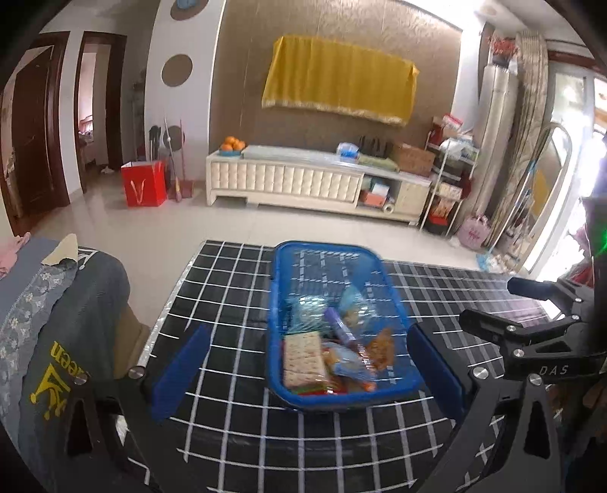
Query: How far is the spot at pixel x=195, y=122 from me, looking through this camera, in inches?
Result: It's 58.8 inches away.
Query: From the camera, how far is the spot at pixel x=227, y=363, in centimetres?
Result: About 30.4 centimetres.
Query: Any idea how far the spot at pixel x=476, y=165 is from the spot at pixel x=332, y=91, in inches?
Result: ~49.8 inches
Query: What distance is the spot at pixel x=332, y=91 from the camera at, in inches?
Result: Around 54.2 inches.
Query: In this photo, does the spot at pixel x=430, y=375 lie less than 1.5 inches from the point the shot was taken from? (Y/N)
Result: N.
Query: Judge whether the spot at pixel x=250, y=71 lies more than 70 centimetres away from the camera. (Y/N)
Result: Y.
